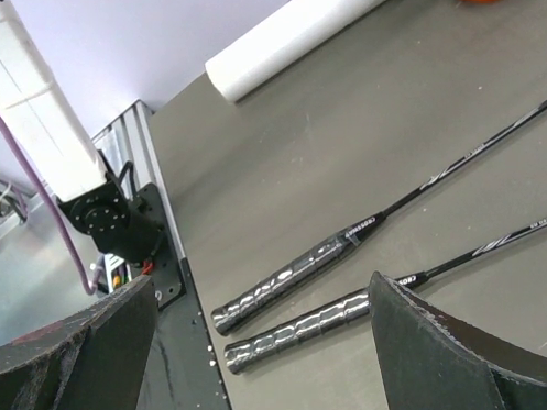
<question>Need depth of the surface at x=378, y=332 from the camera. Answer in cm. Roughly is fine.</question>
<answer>14 cm</answer>
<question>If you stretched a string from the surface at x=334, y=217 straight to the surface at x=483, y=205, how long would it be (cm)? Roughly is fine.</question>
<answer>14 cm</answer>
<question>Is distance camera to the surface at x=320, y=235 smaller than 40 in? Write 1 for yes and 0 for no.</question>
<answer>1</answer>
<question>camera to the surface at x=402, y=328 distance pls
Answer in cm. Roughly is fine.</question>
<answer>11 cm</answer>
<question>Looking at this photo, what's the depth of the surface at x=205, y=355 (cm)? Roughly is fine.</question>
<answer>46 cm</answer>
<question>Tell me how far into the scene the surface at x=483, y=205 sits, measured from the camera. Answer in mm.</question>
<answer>380 mm</answer>
